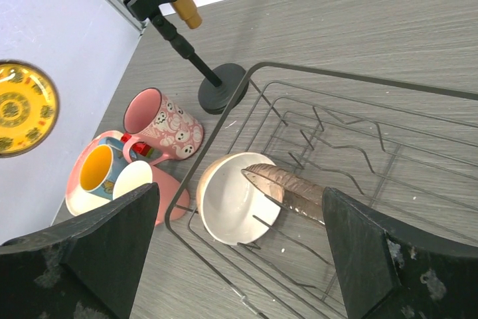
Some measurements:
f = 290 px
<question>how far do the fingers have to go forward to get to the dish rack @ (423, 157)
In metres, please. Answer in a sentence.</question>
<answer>The forward offset of the dish rack from the gripper's fingertips along the approach axis is 0.140 meters.</answer>
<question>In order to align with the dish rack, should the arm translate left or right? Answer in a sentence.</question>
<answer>To center on the dish rack, the arm must translate right.</answer>
